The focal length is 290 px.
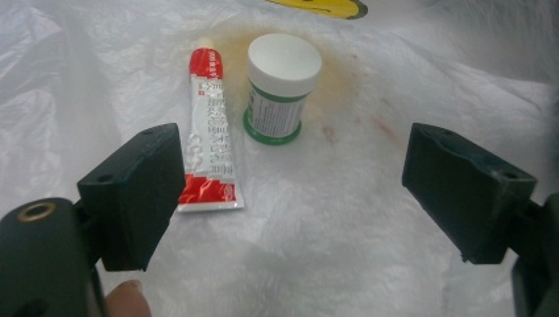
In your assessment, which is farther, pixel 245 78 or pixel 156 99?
pixel 245 78

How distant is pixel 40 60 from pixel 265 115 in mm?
150

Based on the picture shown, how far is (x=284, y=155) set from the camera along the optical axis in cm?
18.1

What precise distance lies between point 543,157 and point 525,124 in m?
0.033

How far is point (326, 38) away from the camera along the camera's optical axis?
265 mm

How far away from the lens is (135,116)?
0.176 m

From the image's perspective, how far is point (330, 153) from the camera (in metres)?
0.188

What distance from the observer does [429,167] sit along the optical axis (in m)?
0.089

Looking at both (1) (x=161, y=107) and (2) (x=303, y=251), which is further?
(1) (x=161, y=107)

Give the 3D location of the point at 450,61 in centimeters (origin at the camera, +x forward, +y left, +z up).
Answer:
(27.1, -16.4, 9.2)

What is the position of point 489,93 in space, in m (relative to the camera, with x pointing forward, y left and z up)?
(0.254, -0.190, 0.058)

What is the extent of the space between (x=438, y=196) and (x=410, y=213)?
0.095 metres

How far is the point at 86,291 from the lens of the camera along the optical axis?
0.046 metres

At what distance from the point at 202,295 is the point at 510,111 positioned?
0.280 meters

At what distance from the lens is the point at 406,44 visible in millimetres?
280

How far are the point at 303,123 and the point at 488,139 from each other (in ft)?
0.484

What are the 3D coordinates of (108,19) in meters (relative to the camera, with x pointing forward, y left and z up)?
(0.217, 0.130, 0.107)

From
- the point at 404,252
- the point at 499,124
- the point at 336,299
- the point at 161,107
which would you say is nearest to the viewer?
the point at 336,299

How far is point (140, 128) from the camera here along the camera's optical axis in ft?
0.564

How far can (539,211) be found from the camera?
2.52 inches

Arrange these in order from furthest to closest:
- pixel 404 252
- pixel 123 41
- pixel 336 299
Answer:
pixel 123 41 > pixel 404 252 > pixel 336 299

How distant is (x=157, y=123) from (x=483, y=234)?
6.67 inches

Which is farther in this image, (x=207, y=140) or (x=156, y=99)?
(x=156, y=99)
